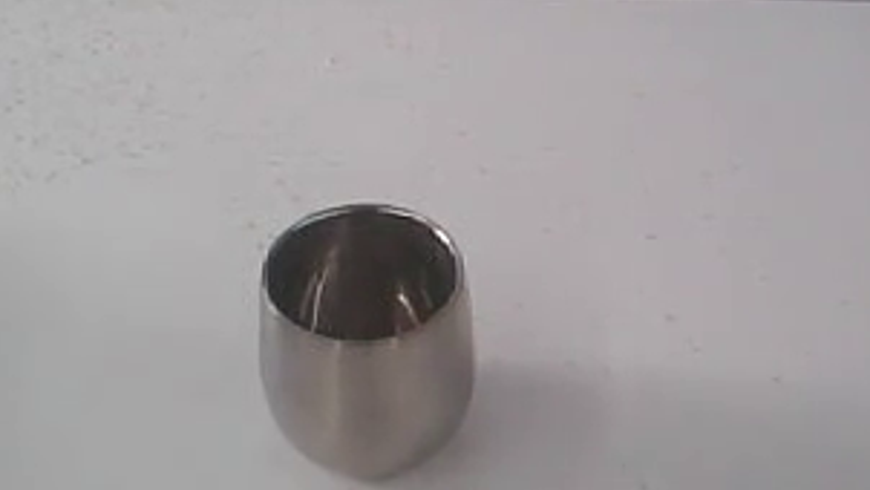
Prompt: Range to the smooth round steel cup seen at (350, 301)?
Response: Around 50.0 centimetres.

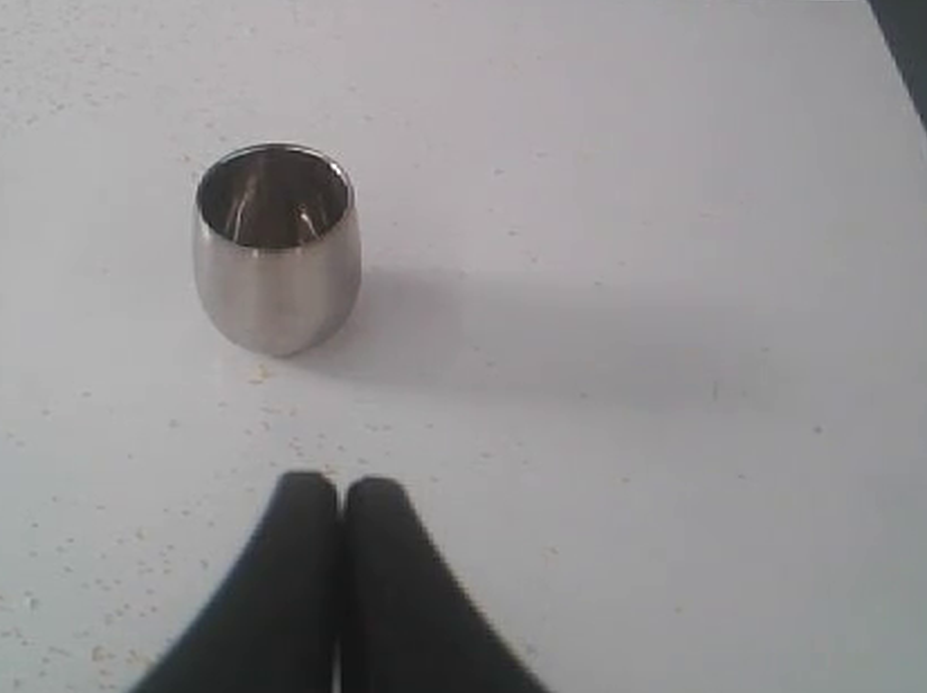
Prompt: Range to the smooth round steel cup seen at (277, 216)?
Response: Around 50.7 centimetres.

